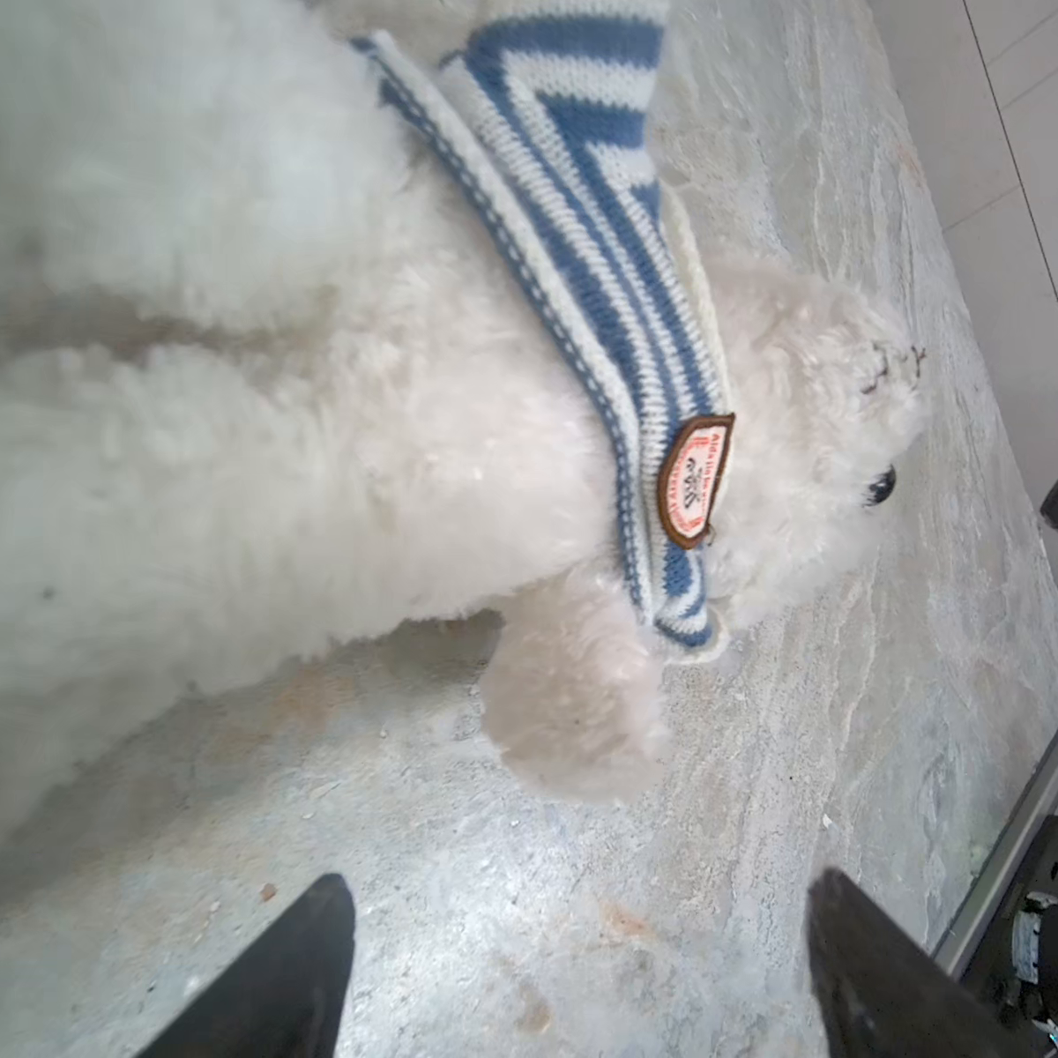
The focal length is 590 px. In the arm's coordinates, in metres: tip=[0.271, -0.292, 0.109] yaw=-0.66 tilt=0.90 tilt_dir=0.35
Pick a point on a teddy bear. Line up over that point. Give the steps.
Teddy bear: pixel (187, 413)
Going straight down, the gripper lands at: (379, 827)
Error right in the image ≈ -0.062 m
Error up in the image ≈ 0.071 m
Image right, in the arm's axes = (cos(yaw), sin(yaw)) = (cos(-0.66), sin(-0.66)) = (0.790, -0.613)
Image up, in the arm's axes = (-sin(yaw), cos(yaw)) = (0.613, 0.790)
Move = error right × image right + error up × image up = -0.062 × (0.790, -0.613) + 0.071 × (0.613, 0.790) = (-0.005, 0.094) m
New position = tip + move = (0.271, -0.292) + (-0.005, 0.094) = (0.266, -0.198) m
Distance to move = √((-0.005)² + 0.094²) = 0.094 m
Lined up to begin with (within 0.02 m)? 0.094 ≥ 0.02, so no
